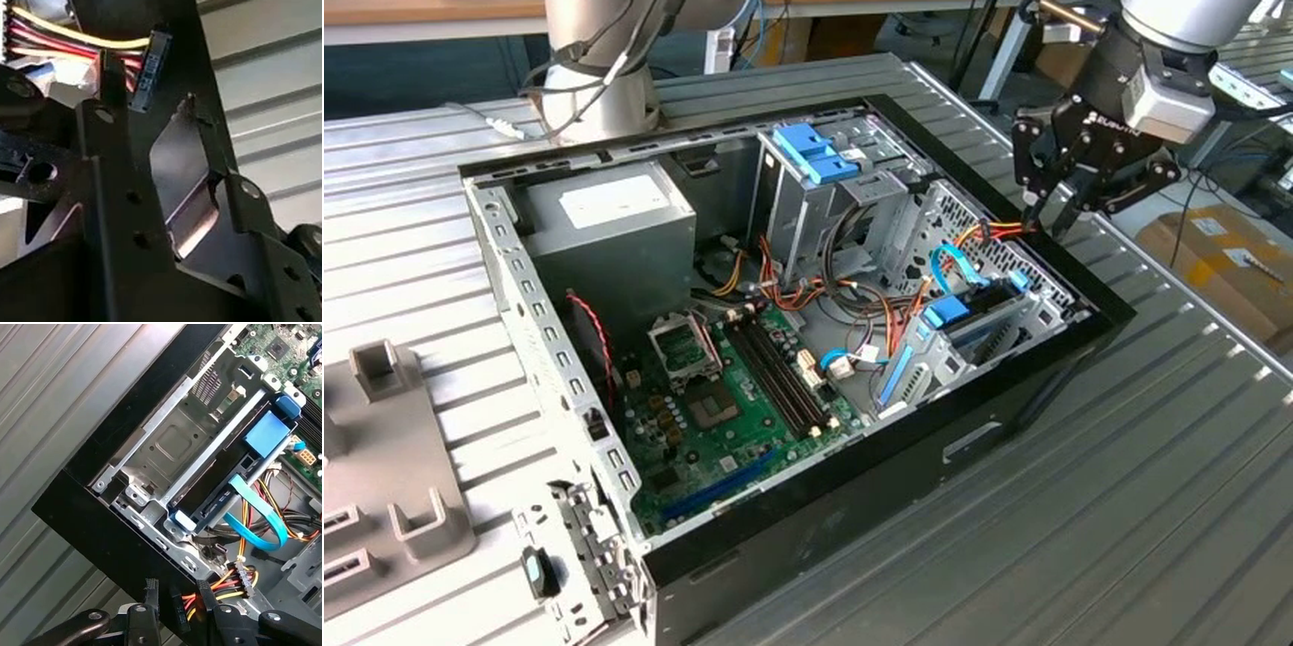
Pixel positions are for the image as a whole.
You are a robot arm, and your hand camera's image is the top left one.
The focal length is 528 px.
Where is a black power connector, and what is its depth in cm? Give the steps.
Location: (141, 75)
Edges: (138, 110), (164, 32)
Size in pixels = √((164 − 138)² + (110 − 32)²) = 82 px
True size ≈ 2.4 cm
Distance = focal length × true size / size in pixels = 528 × 2.4 / 82 = 15.5 cm
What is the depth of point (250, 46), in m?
0.345
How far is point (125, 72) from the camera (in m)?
0.142
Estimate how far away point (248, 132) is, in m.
0.376
